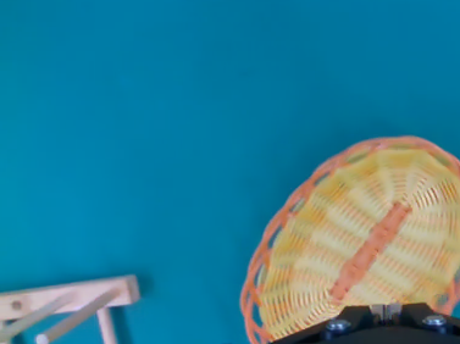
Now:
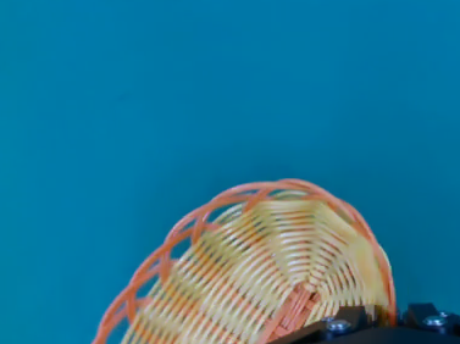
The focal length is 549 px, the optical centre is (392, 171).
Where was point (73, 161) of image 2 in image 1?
[193, 135]
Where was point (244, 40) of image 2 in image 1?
[312, 36]
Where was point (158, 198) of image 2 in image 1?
[256, 160]
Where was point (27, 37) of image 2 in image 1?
[150, 43]
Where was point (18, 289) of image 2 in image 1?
[161, 230]
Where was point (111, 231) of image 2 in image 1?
[225, 185]
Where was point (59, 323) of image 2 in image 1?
[192, 253]
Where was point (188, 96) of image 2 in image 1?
[273, 82]
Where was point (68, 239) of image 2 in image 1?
[194, 192]
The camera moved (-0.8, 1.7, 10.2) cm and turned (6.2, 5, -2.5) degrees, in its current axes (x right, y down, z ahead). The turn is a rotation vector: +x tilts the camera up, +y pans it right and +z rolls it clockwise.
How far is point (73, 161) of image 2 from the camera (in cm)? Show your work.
Same point in image 1: (193, 135)
Lens distortion: small
Corrected for the turn = (193, 135) rotated by (-6.2, -5, 2.5) degrees = (138, 184)
Shift in x = 138 - 73 = 65 px
Pixels from centre = 138 - 392 = -254 px
Depth = (focal length * move right - pixels from centre * move ahead) / shift = (549 * (-0.8) - (-254) * 10.2) / 65 = (-439.2 - (-2590.8)) / 65 = 2151.6 / 65 = 33.1 cm
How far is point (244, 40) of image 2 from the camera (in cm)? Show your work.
Same point in image 1: (312, 36)
Lens distortion: small
Corrected for the turn = (312, 36) rotated by (-6.2, -5, 2.5) degrees = (269, 92)
Shift in y = 92 - 40 = 52 px
Pixels from centre = 92 - 171 = -79 px
Depth = (focal length * move down - pixels from centre * move ahead) / shift = (549 * 1.7 - (-79) * 10.2) / 52 = (933.3 - (-805.8)) / 52 = 1739.1 / 52 = 33.4 cm
